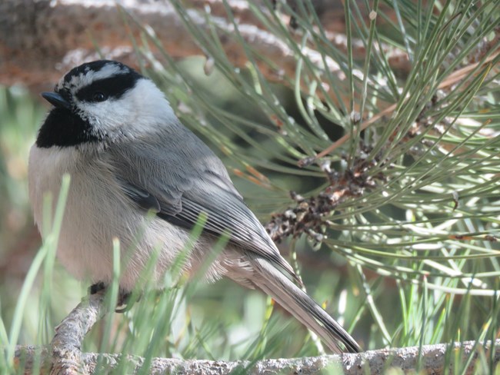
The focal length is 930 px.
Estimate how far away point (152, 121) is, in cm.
30.4
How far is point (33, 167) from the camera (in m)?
0.276
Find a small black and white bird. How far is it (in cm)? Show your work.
Location: (145, 180)
Edge pixels: (43, 97), (357, 350)
Span in the image = √((357 - 43)² + (350 - 97)²) = 403 px
Actual span ≈ 12.2 cm
Depth = focal length · actual span / span in the image = 930 · 12.2 / 403 = 28.2 cm
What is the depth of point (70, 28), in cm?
31.1
